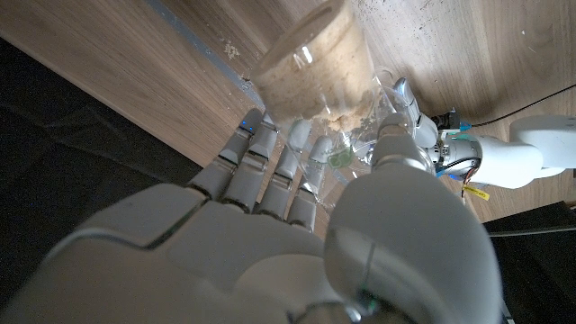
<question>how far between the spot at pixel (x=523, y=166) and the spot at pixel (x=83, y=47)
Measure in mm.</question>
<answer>758 mm</answer>
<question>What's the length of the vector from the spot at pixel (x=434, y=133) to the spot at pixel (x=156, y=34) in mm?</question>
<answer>460 mm</answer>
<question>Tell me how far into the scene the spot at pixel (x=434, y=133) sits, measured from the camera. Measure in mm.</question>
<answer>265 mm</answer>
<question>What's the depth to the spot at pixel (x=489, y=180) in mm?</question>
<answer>320 mm</answer>
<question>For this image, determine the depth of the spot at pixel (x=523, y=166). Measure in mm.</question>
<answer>305 mm</answer>
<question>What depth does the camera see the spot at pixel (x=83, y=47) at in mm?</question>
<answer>361 mm</answer>
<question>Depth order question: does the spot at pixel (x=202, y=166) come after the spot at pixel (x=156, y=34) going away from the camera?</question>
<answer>yep</answer>
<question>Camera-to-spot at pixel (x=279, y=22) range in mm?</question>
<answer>323 mm</answer>
